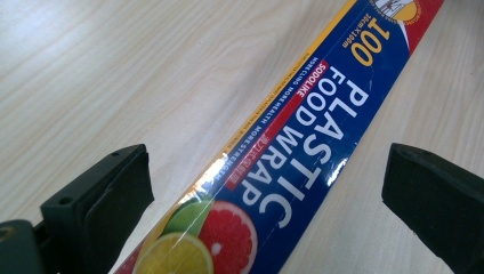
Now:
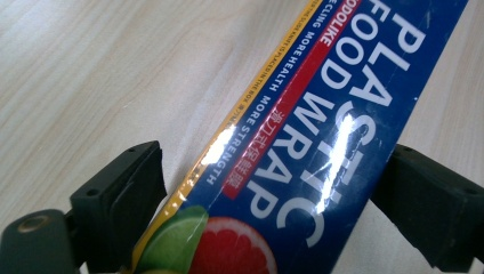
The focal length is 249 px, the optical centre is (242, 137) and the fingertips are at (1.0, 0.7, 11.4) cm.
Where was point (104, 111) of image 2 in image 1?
[134, 130]
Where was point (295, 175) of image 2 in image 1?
[274, 178]
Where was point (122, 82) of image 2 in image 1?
[151, 110]
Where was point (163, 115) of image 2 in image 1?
[180, 138]
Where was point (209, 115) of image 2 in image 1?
[215, 141]
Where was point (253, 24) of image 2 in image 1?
[255, 76]
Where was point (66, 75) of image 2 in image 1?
[109, 101]
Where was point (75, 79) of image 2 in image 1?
[115, 104]
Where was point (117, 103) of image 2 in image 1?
[144, 125]
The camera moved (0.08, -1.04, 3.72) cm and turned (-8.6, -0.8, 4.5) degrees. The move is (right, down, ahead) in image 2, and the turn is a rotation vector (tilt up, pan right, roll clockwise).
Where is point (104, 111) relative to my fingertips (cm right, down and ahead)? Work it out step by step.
Same point in image 1: (134, 130)
Lens distortion: small
With the camera's turn undone = (134, 130) rotated by (8.6, 0.8, -4.5) degrees = (135, 101)
Shift in x = 135 − 104 = 31 px
Pixels from centre = 135 − 242 = -107 px
Depth = (focal length × move right − pixels from centre × move ahead) ÷ shift = (249 × 0.08 − (-107) × 3.72) ÷ 31 = (19.92 − (-398.04)) ÷ 31 = 417.96 ÷ 31 = 13.5 cm
Right of the camera = (x − centre x) × depth ÷ focal length = (104 − 242) × 13.5 ÷ 249 = -7.5 cm
Down from the camera = (y − centre y) × depth ÷ focal length = (111 − 137) × 13.5 ÷ 249 = -1.4 cm
From the fingertips = (right, down, depth) − fingertips = (-7.5, -1.4, 13.5) − (1.0, 0.7, 11.4) = (-8.5, -2.1, 2.1) cm
Between the fingers? no
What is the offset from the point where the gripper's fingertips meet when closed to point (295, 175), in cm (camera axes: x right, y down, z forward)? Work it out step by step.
Same point in image 1: (274, 178)
Lens distortion: small
With the camera's turn undone = (274, 178) rotated by (8.6, 0.8, -4.5) degrees = (279, 138)
Shift in y = 138 − 175 = -37 px
Pixels from centre = 138 − 137 = 1 px
Depth = (focal length × move down − pixels from centre × move ahead) ÷ shift = (249 × (-1.04) − 1 × 3.72) ÷ (-37) = (-258.96 − 3.72) ÷ (-37) = -262.68 ÷ (-37) = 7.1 cm
Right of the camera = (x − centre x) × depth ÷ focal length = (295 − 242) × 7.1 ÷ 249 = 1.5 cm
Down from the camera = (y − centre y) × depth ÷ focal length = (175 − 137) × 7.1 ÷ 249 = 1.1 cm
From the fingertips = (right, down, depth) − fingertips = (1.5, 1.1, 7.1) − (1.0, 0.7, 11.4) = (0.5, 0.4, -4.3) cm
Between the fingers? maybe
